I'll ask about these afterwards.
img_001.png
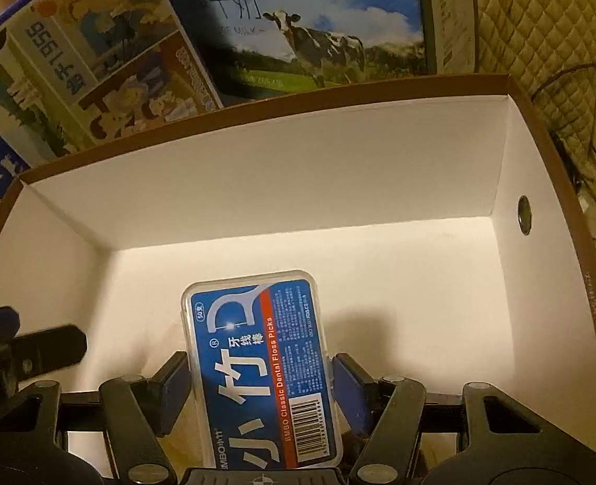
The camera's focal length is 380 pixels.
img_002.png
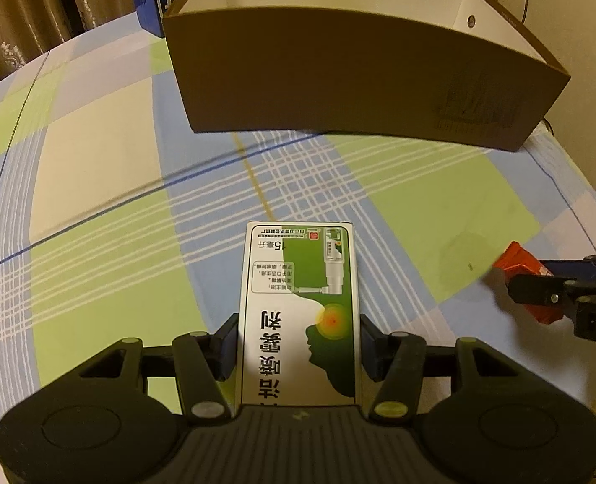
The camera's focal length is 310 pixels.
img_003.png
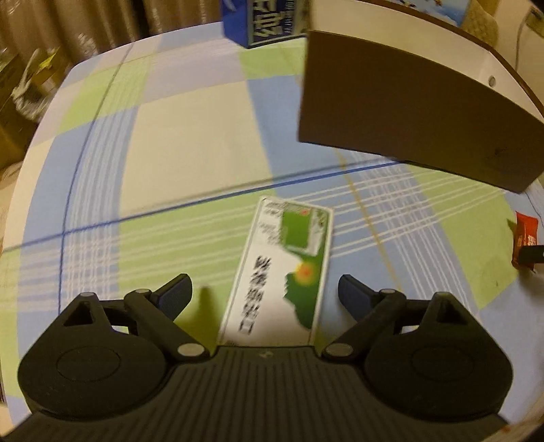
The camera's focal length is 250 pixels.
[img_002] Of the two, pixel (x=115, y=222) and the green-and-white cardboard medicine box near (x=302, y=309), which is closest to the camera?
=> The green-and-white cardboard medicine box near (x=302, y=309).
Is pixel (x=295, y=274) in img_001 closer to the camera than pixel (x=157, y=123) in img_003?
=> Yes.
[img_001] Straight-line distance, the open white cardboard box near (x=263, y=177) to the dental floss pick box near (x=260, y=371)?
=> Approx. 14.1cm.
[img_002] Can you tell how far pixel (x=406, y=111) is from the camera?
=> Approx. 24.1cm.
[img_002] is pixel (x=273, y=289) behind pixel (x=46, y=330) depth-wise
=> No.
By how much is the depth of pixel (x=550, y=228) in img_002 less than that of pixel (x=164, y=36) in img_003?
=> 17.4cm.
